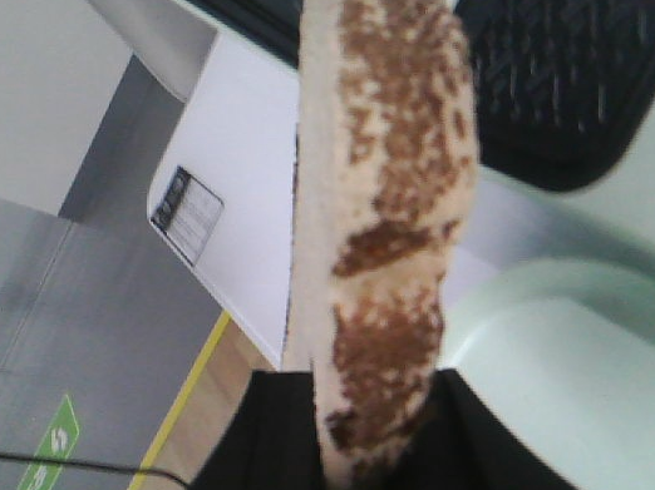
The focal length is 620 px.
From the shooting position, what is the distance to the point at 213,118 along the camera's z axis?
67.0 centimetres

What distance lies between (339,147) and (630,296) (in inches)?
10.21

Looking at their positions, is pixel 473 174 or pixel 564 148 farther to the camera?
pixel 564 148

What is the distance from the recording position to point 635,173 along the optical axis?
0.816 ft

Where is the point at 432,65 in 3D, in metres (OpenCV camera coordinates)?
(0.012, -0.020, 0.070)

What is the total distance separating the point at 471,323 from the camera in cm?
34.3

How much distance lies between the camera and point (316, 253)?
0.079m

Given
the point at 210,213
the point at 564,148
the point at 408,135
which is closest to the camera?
the point at 408,135

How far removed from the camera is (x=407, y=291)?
71 mm

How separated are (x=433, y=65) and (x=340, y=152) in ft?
0.051

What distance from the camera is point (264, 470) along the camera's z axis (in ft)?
0.268

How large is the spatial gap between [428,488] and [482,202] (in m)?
0.311

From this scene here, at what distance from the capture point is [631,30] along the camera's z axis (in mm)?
273

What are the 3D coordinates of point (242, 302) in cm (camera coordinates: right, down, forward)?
(-7.3, 5.0, 53.3)

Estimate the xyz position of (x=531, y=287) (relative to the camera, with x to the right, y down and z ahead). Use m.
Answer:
(0.106, 0.022, 0.320)

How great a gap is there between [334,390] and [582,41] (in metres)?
0.270

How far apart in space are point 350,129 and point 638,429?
0.263 metres

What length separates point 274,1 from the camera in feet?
1.063

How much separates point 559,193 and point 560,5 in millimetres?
105

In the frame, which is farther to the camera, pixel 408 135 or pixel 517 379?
pixel 517 379

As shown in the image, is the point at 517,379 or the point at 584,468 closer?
the point at 584,468

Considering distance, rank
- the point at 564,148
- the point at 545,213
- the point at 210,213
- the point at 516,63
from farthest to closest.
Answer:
the point at 210,213 → the point at 545,213 → the point at 516,63 → the point at 564,148

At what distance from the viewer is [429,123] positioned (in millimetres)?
66
